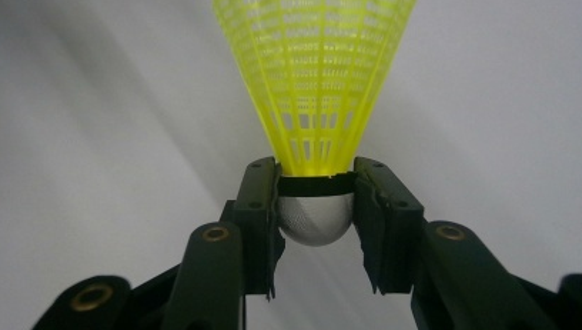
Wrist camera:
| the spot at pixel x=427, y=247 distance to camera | 6.4 centimeters |
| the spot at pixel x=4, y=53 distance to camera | 16.9 centimeters |
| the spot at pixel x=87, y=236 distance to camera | 14.4 centimeters |
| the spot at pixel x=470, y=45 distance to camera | 18.6 centimeters |
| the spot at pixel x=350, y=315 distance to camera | 14.1 centimeters |
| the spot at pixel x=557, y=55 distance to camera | 18.7 centimeters |
